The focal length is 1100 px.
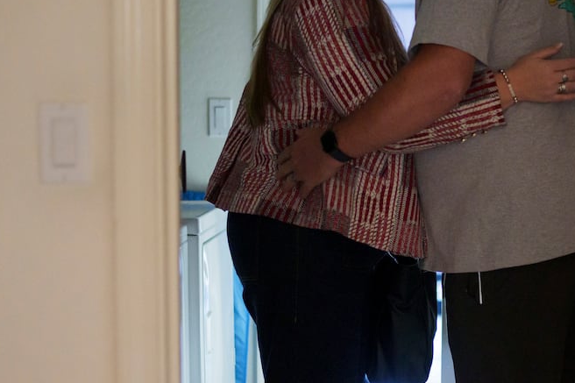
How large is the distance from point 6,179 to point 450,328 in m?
0.97

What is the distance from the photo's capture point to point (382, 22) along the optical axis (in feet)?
7.20

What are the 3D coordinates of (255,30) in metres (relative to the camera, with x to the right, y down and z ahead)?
(-0.09, -0.50, 3.46)

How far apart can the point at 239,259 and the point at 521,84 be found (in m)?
0.68

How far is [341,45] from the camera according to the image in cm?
212

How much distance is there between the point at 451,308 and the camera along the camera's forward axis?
2.08m

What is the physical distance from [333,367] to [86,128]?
0.95 metres

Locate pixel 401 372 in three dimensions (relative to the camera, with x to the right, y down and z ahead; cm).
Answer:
(24, 38, 226)

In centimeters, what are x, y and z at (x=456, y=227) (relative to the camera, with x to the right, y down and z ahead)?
(32, 7, 203)

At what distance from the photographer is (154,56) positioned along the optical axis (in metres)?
1.42

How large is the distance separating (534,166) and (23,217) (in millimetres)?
946

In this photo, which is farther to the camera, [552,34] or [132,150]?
[552,34]

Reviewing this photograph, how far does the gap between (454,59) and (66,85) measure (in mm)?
737

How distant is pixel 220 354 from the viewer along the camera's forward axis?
3.08 m

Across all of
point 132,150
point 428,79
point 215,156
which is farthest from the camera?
point 215,156

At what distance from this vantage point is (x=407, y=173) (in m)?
2.14

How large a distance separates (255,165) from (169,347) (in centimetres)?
81

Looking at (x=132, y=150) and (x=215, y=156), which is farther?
(x=215, y=156)

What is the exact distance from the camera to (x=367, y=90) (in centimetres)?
210

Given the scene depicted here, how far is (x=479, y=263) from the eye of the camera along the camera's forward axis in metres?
1.99

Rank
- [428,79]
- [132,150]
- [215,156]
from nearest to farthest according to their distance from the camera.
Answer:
[132,150] → [428,79] → [215,156]

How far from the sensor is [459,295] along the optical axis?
2.05m

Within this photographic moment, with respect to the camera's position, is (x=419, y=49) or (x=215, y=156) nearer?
(x=419, y=49)
